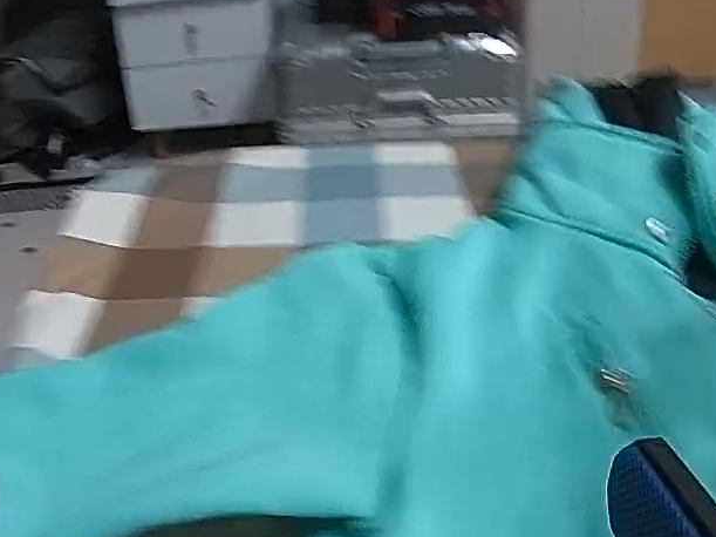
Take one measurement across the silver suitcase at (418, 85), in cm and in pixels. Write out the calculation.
True span ≈ 45.1 cm
Endpoints: (278, 85), (523, 85)
Apparent span = 523 - 278 = 245 px
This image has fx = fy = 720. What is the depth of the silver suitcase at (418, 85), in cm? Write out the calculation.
Depth = focal length · true span / apparent span = 720 · 45.1 / 245 = 132.5 cm
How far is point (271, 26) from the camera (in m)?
1.48
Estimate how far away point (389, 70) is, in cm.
126.6
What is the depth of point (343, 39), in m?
1.30
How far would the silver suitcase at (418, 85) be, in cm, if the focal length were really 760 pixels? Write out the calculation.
Depth = focal length · true span / apparent span = 760 · 45.1 / 245 = 139.9 cm
